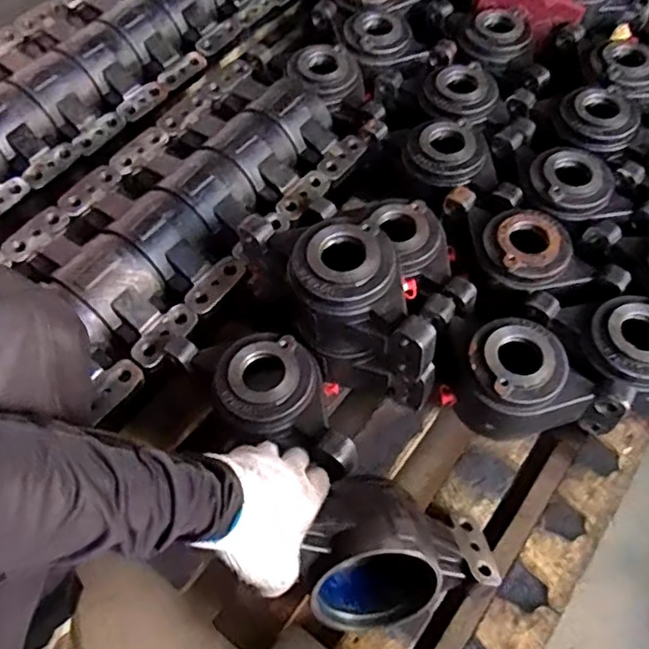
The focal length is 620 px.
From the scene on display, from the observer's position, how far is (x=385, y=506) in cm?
52.8

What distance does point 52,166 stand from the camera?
0.835m

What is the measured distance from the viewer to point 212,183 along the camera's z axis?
74.9 cm

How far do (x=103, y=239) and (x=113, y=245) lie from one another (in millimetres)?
19

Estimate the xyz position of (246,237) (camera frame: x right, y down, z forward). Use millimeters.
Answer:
(-81, -90, 641)

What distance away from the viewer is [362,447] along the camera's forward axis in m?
0.676

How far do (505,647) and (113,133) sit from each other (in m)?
0.790

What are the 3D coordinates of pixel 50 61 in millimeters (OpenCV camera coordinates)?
(-386, -371, 879)

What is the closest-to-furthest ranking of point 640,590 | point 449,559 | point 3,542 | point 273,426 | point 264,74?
1. point 3,542
2. point 449,559
3. point 273,426
4. point 640,590
5. point 264,74

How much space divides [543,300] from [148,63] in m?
0.661

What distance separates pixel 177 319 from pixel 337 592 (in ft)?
1.083

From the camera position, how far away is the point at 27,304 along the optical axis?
0.382 metres

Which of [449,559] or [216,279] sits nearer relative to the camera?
[449,559]

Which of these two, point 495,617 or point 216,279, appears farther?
point 216,279

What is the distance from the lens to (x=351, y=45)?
88.2 cm

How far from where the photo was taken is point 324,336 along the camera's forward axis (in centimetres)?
63.7

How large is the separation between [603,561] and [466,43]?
700mm

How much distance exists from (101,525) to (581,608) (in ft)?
1.785

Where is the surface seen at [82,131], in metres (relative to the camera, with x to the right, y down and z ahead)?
(-0.338, -0.269, 0.870)

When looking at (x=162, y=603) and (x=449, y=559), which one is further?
(x=162, y=603)

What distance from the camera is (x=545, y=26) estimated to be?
2.991 ft

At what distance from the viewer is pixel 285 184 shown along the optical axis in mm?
778

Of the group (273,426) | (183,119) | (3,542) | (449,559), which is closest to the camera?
(3,542)
